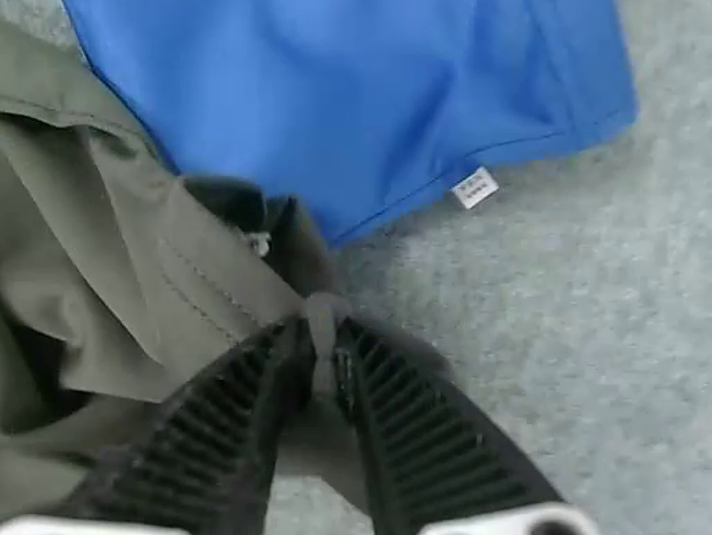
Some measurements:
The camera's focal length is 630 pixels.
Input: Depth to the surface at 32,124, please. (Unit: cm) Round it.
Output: ~19 centimetres
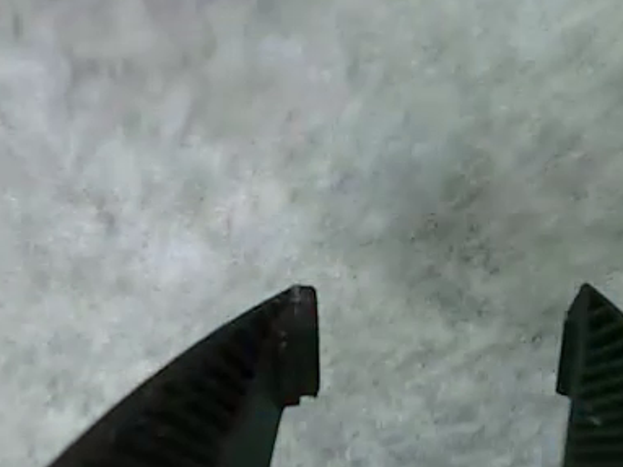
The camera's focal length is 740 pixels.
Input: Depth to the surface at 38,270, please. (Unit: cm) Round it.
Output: ~16 centimetres
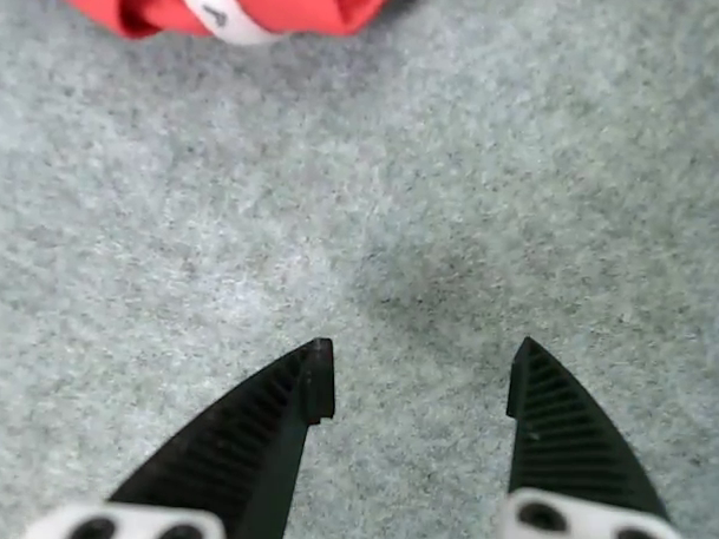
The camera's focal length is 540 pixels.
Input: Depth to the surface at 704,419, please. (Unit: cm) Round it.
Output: ~16 centimetres
